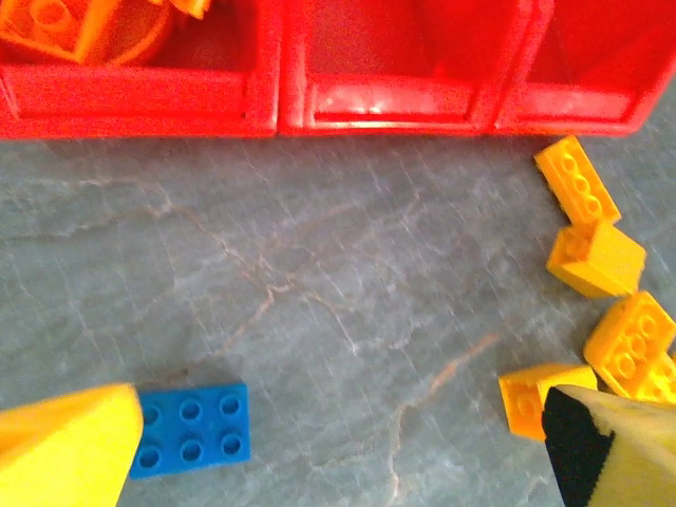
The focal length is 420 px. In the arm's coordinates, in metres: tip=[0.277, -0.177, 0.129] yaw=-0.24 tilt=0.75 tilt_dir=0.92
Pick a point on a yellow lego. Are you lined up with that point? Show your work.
Yellow lego: pixel (574, 180)
Spot straight below the gripper: (258, 376)
Gap right in the image: about 0.201 m
Gap up in the image: about 0.119 m
Image right, in the arm's axes = (cos(yaw), sin(yaw)) = (cos(-0.24), sin(-0.24)) = (0.971, -0.238)
Image up, in the arm's axes = (-sin(yaw), cos(yaw)) = (0.238, 0.971)
Move = gap right * image right + gap up * image up = 0.201 * (0.971, -0.238) + 0.119 * (0.238, 0.971) = (0.223, 0.068) m
New position = tip + move = (0.277, -0.177) + (0.223, 0.068) = (0.500, -0.109) m
Distance to move = sqrt(0.223^2 + 0.068^2) = 0.233 m
Lined up (within 0.02 m)? 0.233 >= 0.02, so no
